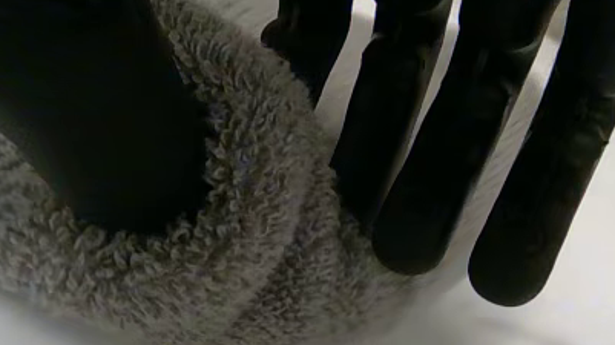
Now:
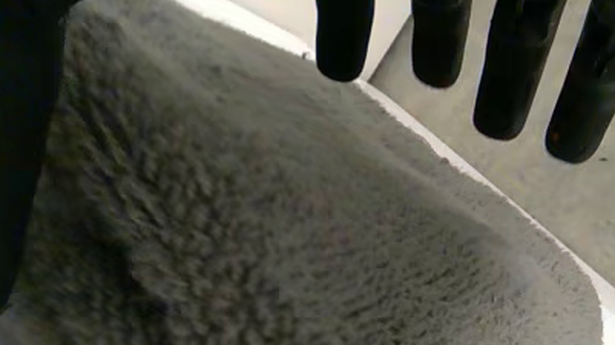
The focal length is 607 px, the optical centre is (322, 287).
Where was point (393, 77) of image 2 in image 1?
out of view
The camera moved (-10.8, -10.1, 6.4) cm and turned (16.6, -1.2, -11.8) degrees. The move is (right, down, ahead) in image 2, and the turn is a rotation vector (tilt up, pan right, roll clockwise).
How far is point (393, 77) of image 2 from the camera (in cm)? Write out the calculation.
Same point in image 1: out of view, so can't triangulate
Estimated depth ≈ 88.5 cm
